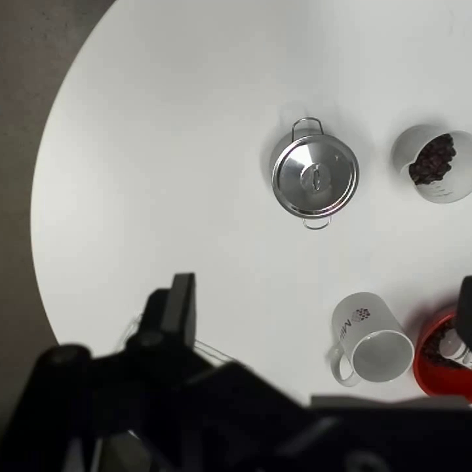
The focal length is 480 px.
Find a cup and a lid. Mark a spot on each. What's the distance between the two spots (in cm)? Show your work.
Cup: at (375, 346), depth ≈ 67.2 cm
Lid: at (316, 166), depth ≈ 55.6 cm
Gap in the image plane ≈ 25.6 cm
Depth gap = 67.2 - 55.6 = 11.6 cm
Straight-line distance = √(gap in the image plane² + depth gap²) = √(25.6² + 11.6²) = 28.1 cm
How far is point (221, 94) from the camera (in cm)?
58.2
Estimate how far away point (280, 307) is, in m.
0.698
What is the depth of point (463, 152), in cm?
55.9
